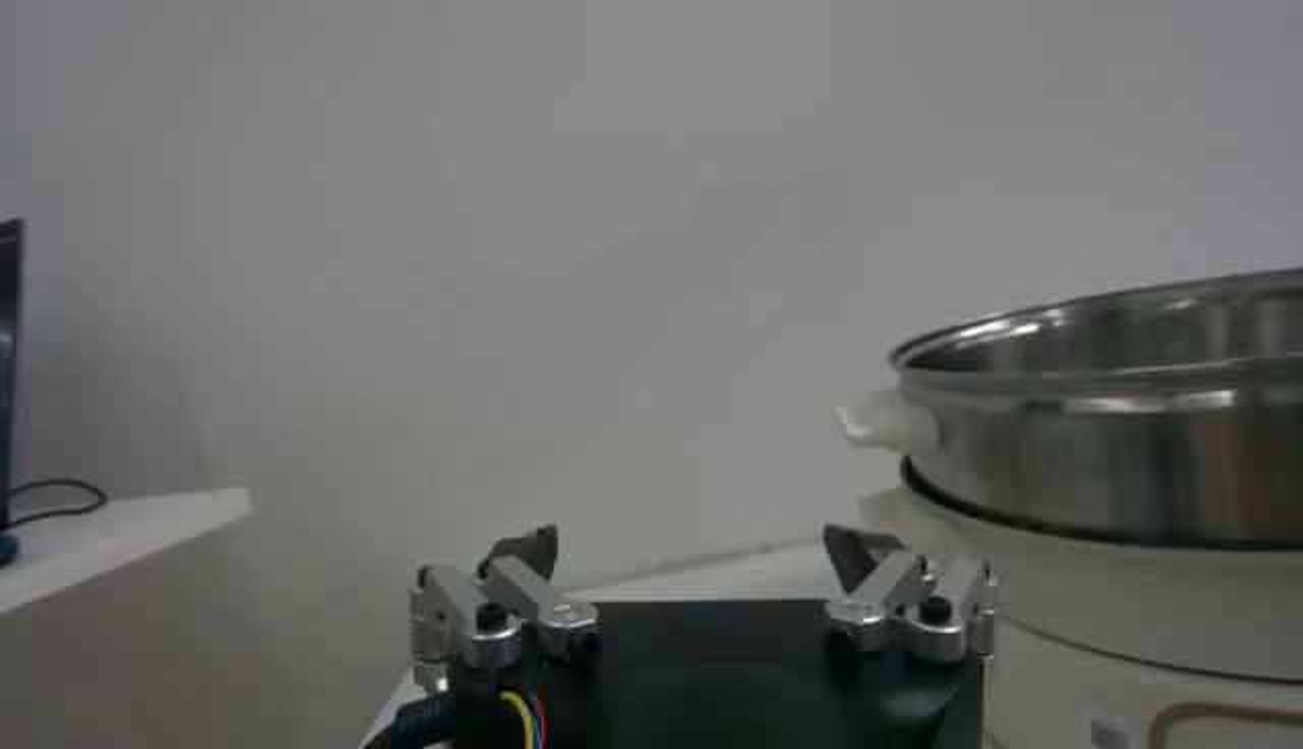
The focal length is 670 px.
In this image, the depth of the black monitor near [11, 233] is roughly 548 mm.
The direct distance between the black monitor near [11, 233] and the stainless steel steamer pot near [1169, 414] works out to 796 mm.
